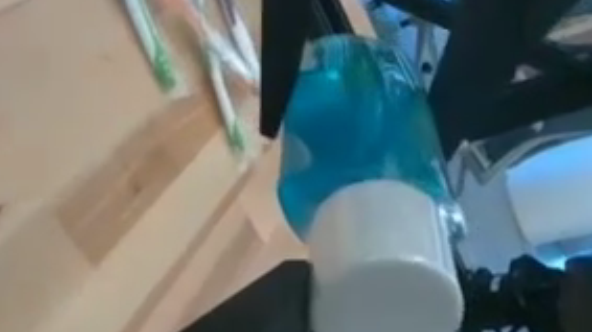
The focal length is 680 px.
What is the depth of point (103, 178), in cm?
37.6
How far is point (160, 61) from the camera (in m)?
0.44
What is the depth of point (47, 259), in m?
0.33
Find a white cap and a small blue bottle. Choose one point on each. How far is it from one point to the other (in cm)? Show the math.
White cap: pixel (388, 310), depth ≈ 9.9 cm
Small blue bottle: pixel (369, 205), depth ≈ 10.5 cm
Gap in the image plane ≈ 1.5 cm
Depth gap = 10.5 - 9.9 = 0.6 cm
Straight-line distance = √(gap in the image plane² + depth gap²) = √(1.5² + 0.6²) = 1.6 cm
